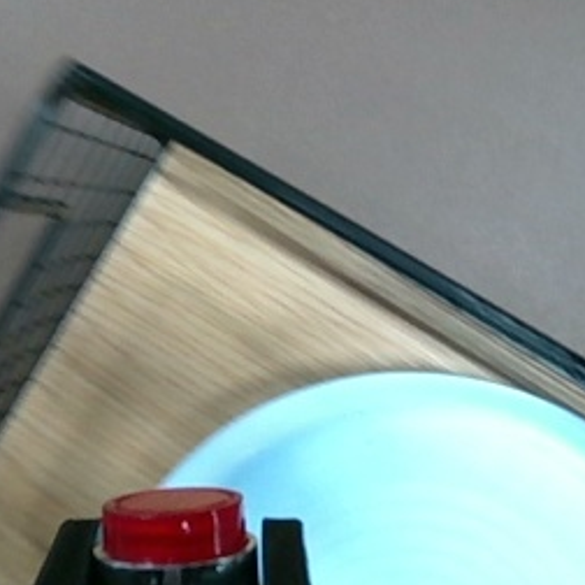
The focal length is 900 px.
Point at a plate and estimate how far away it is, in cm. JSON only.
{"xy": [467, 511], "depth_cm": 26.5}
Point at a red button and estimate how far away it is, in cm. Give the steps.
Pixel: (189, 523)
Edges: (103, 525), (244, 525)
Span in pixels = 244 - 103 = 141 px
Real span ≈ 2.2 cm
Distance = focal length × real span / span in pixels = 900 × 2.2 / 141 = 14.0 cm
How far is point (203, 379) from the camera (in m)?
0.28
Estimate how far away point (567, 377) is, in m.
0.26
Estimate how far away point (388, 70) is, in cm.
42.7
